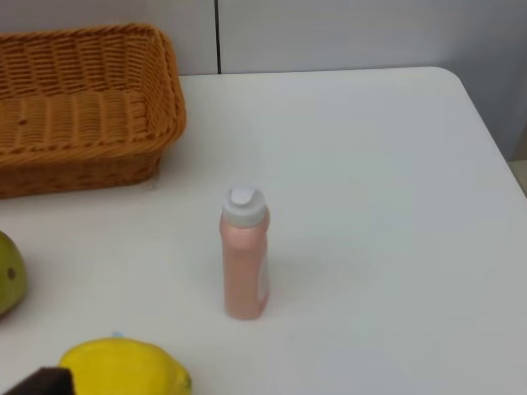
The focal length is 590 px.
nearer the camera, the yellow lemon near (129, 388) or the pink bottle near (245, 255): yellow lemon
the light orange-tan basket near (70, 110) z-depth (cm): 60.7
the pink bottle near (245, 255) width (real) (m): 0.031
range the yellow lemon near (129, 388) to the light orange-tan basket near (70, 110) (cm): 36.1
